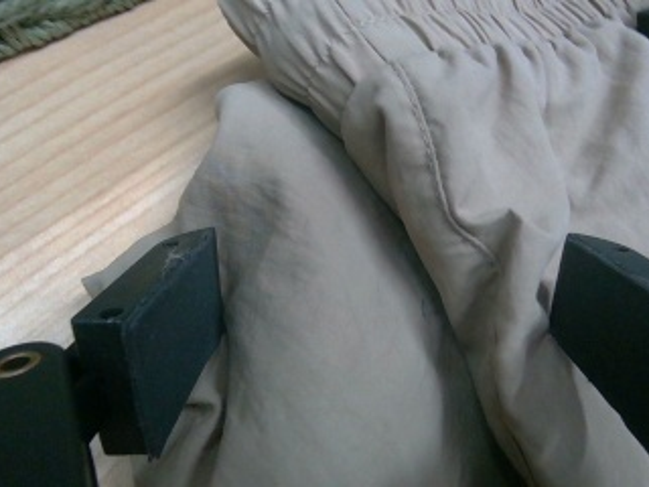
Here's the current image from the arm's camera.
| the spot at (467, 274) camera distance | 8 centimeters |
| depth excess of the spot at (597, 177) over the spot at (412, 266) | 3 centimeters |
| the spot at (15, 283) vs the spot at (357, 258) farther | the spot at (15, 283) |
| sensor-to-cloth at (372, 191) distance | 9 centimeters |
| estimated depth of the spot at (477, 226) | 7 centimeters |
